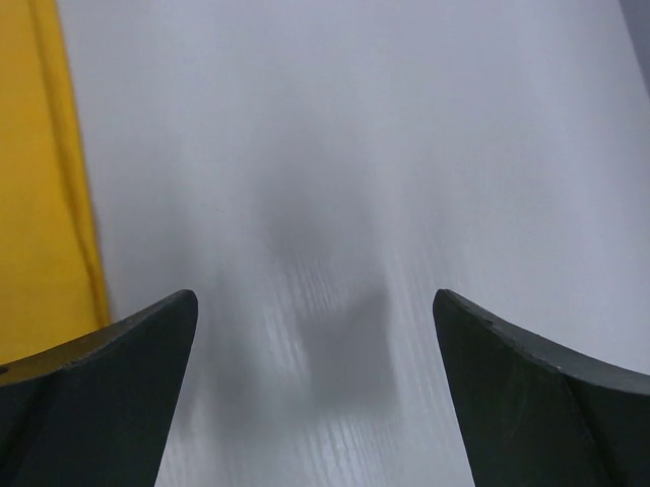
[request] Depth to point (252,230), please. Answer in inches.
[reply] 6.9
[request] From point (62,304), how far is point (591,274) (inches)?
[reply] 10.0
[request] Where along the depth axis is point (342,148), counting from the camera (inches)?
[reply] 7.5
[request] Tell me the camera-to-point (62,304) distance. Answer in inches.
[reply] 6.0
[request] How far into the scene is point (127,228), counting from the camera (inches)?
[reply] 6.4
